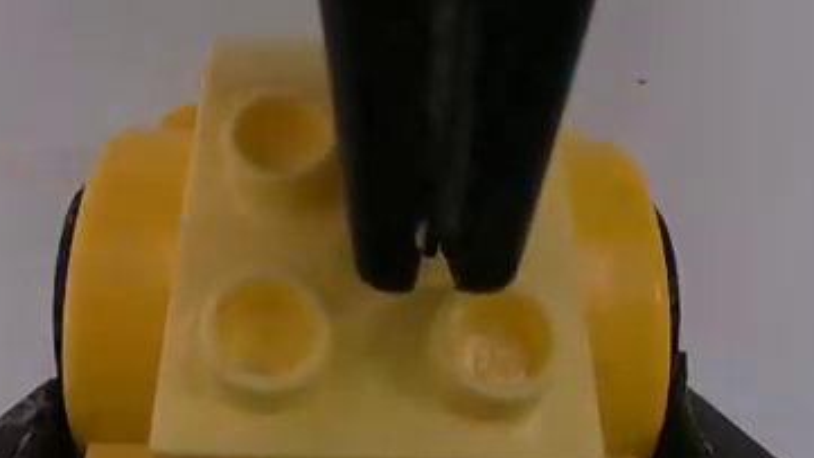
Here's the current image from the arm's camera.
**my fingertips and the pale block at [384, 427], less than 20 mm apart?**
nope

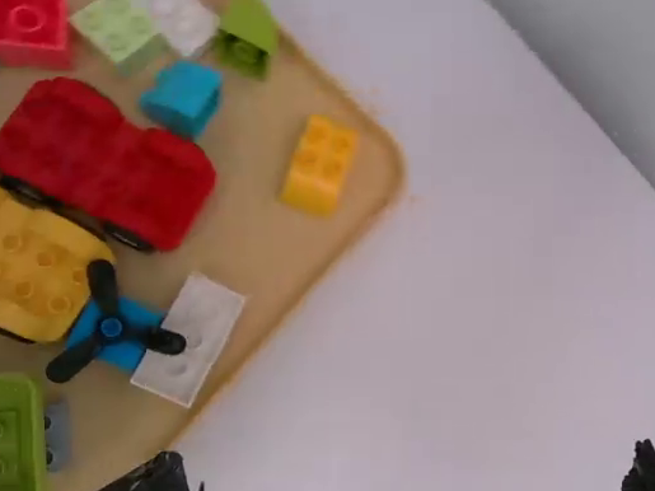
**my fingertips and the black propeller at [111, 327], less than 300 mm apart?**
yep

